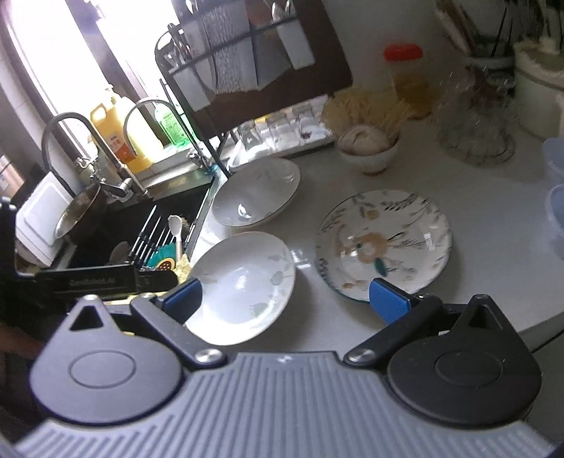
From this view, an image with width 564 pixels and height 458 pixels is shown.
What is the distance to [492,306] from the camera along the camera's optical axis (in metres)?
0.07

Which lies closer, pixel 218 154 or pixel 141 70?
pixel 218 154

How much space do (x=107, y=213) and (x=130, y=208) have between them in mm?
164

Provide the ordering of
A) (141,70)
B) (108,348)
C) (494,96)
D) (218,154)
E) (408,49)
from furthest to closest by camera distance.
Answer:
1. (141,70)
2. (218,154)
3. (408,49)
4. (494,96)
5. (108,348)

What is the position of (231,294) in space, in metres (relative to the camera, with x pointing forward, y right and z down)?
(0.385, -0.082, 0.120)

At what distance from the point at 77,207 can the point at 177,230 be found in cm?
58.5

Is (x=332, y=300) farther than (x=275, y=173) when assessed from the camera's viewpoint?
No

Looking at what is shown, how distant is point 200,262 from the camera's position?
41.1 centimetres

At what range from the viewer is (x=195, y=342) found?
61 millimetres

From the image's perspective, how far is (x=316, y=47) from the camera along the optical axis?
46.5cm

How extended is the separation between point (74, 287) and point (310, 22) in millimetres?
580

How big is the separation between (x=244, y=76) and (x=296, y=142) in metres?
0.20

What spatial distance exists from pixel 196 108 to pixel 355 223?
39.1 centimetres

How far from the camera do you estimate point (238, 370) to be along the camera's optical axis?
50 millimetres

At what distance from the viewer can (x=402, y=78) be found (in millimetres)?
476

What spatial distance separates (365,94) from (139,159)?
2.422 ft

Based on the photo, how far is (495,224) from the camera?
0.29m

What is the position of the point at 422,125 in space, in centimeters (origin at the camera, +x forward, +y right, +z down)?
(50.1, 30.4, -20.1)

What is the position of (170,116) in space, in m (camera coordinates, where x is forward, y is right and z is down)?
(0.721, -0.357, -0.313)

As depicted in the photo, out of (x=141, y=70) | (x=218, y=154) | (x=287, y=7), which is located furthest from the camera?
(x=141, y=70)

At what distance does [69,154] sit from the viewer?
935 mm

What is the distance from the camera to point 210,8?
13.61 inches

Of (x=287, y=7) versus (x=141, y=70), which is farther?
(x=141, y=70)
